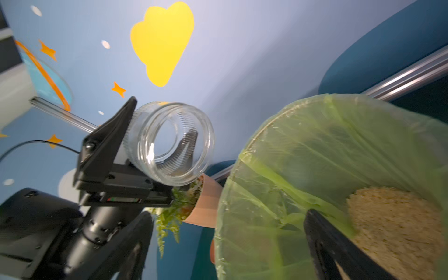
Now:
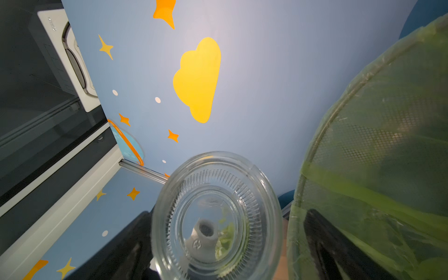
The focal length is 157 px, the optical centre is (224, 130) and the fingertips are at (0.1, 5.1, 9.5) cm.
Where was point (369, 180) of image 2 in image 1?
[278, 168]
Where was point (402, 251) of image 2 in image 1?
[281, 209]
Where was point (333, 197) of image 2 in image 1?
[254, 176]
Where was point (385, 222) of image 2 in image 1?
[278, 193]
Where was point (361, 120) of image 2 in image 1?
[284, 131]
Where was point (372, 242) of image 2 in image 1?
[268, 204]
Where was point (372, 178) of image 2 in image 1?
[279, 167]
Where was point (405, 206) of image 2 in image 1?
[290, 185]
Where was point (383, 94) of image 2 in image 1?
[300, 120]
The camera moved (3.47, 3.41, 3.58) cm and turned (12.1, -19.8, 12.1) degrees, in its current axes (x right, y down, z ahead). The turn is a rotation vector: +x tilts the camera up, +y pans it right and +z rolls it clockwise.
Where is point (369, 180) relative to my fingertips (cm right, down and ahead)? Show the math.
In image 1: (278, 168)
Lens distortion: small, but non-square pixels can throw off triangulation
Depth: about 20.4 cm
Right of the camera: about 18.9 cm
Down from the camera: about 6.1 cm
Offset = (right, down, depth) - fingertips = (18.9, 6.1, 20.4) - (0.1, 5.1, 9.5) = (18.8, 1.0, 10.9) cm
Is that point where the fingertips would close? no
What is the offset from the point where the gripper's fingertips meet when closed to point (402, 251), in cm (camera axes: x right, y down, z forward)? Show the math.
In image 1: (281, 209)
Lens distortion: small
With the camera's turn undone = (281, 209) rotated by (-12.1, 19.8, -12.1) degrees = (401, 259)
Disparity in y = 259 - 251 = 8 px, too small to triangulate
Depth: about 17.7 cm
Right of the camera: about 20.1 cm
Down from the camera: about 12.7 cm
Offset = (right, down, depth) - fingertips = (20.1, 12.7, 17.7) - (0.1, 5.1, 9.5) = (20.0, 7.6, 8.2) cm
Is that point where the fingertips would close? no
